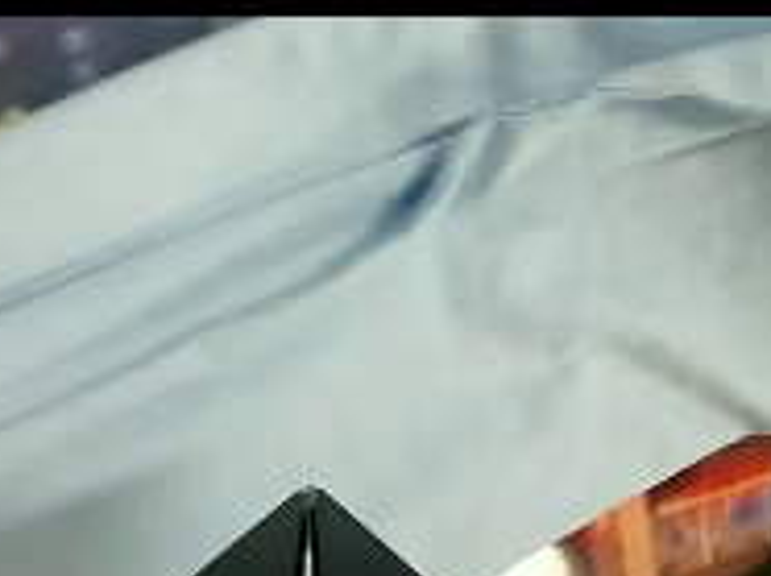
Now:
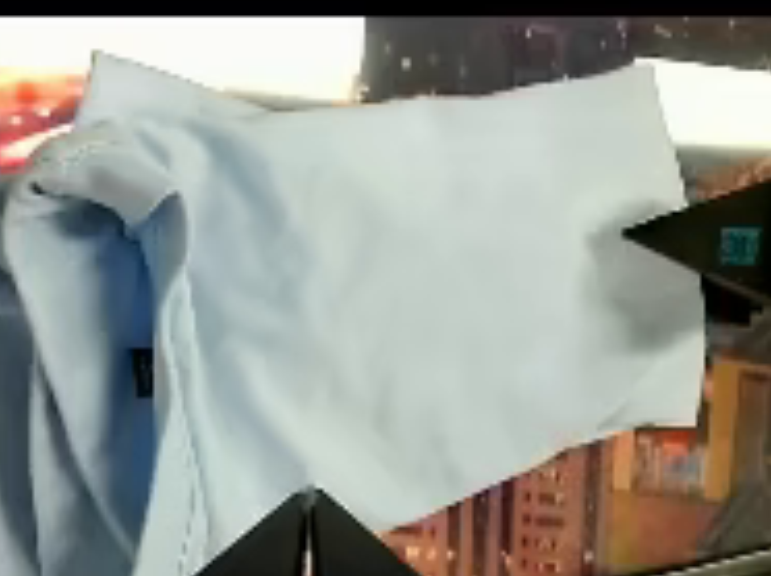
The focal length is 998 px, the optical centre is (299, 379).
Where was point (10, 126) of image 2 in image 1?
out of view
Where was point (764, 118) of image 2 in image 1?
out of view
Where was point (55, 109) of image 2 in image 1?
out of view
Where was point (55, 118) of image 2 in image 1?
out of view
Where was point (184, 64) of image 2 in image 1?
out of view
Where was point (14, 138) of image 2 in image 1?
out of view
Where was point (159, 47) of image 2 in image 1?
out of view
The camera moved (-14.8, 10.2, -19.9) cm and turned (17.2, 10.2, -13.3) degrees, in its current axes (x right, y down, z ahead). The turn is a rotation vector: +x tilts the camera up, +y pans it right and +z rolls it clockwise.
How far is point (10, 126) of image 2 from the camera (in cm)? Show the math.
Same point in image 1: out of view, so can't triangulate
Estimated depth ≈ 32.3 cm
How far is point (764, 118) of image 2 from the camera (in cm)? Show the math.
Same point in image 1: out of view, so can't triangulate
Estimated depth ≈ 49.0 cm
